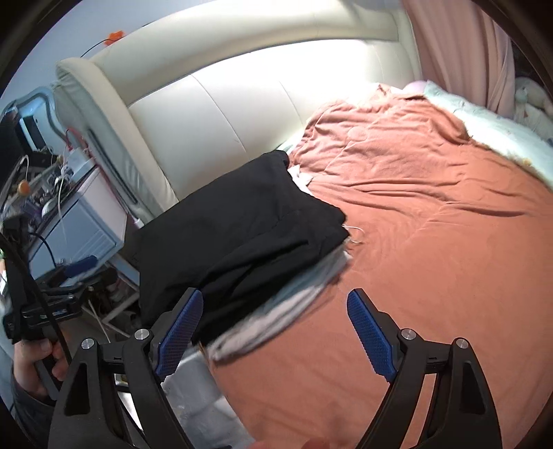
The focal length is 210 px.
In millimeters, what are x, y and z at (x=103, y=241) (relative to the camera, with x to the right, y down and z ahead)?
(-394, 22, 376)

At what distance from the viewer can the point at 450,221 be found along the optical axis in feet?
1.161

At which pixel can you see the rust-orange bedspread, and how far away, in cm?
(431, 214), 38.2 cm

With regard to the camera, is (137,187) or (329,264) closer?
(329,264)

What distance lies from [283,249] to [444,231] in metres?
0.342

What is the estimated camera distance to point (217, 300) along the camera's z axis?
0.287 meters

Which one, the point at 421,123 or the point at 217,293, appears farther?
the point at 421,123

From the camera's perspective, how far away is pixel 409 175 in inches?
17.82

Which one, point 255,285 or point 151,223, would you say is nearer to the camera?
point 255,285

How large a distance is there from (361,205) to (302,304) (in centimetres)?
26.1

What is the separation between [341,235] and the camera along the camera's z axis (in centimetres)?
32.9

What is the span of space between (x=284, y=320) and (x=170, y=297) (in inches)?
6.81

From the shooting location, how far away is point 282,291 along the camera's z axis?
12.72 inches

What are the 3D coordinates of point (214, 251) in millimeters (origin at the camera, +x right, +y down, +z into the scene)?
(-92, 29, 315)

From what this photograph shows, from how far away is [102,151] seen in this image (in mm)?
410

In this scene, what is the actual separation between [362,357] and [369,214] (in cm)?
29.1

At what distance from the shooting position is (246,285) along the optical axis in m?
0.292

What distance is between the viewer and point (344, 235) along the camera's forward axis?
0.331m
